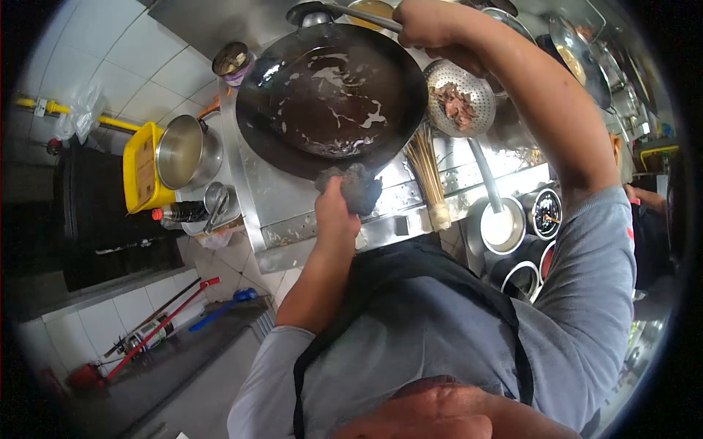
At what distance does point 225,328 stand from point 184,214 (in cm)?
89.1

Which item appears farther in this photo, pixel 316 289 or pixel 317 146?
pixel 317 146

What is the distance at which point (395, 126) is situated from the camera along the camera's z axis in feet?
1.625

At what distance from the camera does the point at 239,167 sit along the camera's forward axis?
2.297 ft

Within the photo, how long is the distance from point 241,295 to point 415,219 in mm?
1292

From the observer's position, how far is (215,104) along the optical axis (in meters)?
1.001

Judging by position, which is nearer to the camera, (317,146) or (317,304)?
(317,304)

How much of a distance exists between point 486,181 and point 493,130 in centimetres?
24.0

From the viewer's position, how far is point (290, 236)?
2.338 ft

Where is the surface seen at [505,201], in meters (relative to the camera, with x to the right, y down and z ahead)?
(0.507, -0.023, 0.564)

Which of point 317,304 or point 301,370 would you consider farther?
point 317,304

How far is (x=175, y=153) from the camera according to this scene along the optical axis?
2.343 feet

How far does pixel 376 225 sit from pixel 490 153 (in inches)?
18.18

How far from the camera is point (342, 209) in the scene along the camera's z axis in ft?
1.204

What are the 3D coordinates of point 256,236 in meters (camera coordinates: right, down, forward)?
(-0.287, 0.094, 0.713)

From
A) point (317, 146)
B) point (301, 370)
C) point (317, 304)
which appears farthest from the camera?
point (317, 146)

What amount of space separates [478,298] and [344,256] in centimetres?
21.5

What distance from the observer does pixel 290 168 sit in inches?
17.43

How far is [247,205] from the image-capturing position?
2.325ft

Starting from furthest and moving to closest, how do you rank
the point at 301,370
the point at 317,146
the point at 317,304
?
the point at 317,146, the point at 317,304, the point at 301,370

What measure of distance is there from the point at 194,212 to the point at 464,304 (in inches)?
32.15

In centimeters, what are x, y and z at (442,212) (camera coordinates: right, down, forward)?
(27.1, 1.0, 56.2)

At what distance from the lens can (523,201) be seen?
557mm
